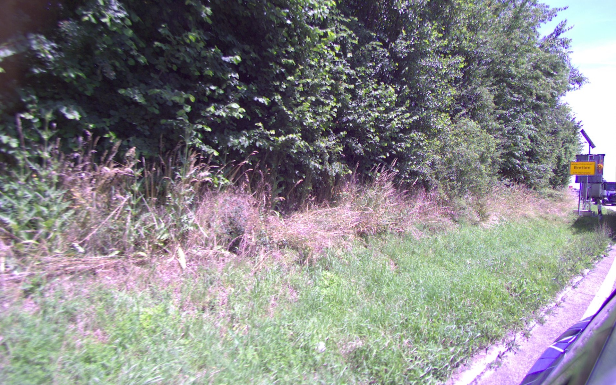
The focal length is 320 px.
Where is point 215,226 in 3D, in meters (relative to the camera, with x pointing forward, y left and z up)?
(4.52, 1.25, -0.51)

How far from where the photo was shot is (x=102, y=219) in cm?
358

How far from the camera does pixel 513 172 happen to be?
17.5m

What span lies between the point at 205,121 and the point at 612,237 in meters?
12.6

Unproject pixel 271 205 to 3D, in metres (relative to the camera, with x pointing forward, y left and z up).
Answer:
(5.99, 0.61, -0.29)

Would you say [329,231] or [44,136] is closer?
[44,136]

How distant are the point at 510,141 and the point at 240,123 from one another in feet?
46.7

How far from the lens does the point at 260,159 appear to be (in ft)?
19.0

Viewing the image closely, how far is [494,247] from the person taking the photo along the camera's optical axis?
7474 millimetres

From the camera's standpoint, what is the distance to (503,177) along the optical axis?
15.6 meters

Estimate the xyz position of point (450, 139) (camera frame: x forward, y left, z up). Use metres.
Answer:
(10.22, -4.71, 1.52)

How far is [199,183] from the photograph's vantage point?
5.05 meters

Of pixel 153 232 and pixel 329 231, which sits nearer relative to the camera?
pixel 153 232

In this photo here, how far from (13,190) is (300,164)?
4513mm

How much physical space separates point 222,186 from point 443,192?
6.25 metres

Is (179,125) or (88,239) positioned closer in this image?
(88,239)

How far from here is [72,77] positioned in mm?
3568

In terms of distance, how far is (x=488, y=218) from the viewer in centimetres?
983

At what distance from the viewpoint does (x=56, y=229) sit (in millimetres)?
3268

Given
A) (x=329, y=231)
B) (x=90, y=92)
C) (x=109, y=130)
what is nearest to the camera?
(x=90, y=92)

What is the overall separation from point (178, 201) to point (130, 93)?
55.6 inches

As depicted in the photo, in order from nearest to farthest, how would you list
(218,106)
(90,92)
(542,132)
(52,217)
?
1. (52,217)
2. (90,92)
3. (218,106)
4. (542,132)

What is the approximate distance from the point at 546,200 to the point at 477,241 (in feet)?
46.6
